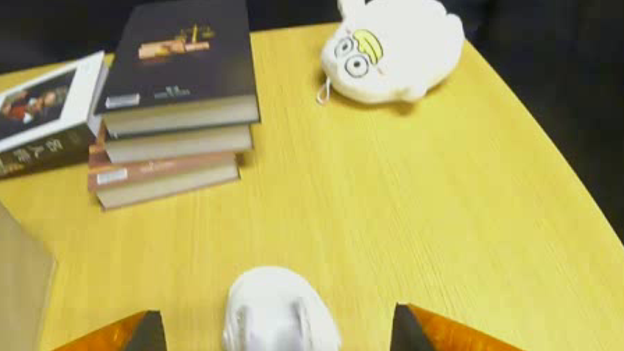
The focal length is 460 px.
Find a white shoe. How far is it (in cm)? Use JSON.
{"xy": [282, 336], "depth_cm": 27.5}
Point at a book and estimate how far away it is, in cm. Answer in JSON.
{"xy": [183, 71], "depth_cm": 47.4}
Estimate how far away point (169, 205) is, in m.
0.483
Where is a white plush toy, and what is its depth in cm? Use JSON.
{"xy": [393, 46], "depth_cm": 52.9}
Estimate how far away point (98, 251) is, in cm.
43.9
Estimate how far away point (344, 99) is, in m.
0.598
